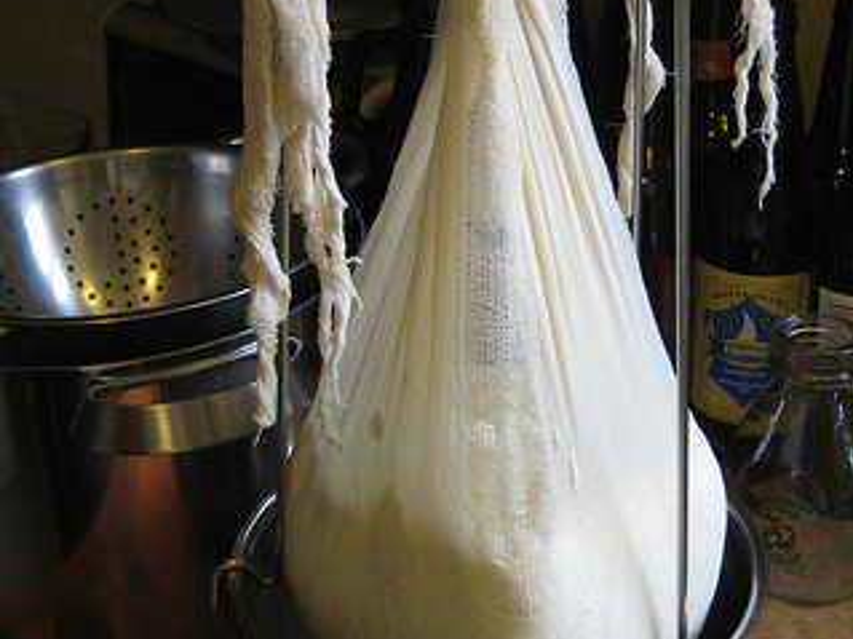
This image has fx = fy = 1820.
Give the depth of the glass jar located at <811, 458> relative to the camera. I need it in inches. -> 35.7 inches
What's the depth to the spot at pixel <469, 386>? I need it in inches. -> 25.1 inches
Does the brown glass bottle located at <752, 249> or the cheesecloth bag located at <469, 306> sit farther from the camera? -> the brown glass bottle
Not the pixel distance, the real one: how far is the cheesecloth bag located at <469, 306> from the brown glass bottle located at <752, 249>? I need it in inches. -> 14.4 inches
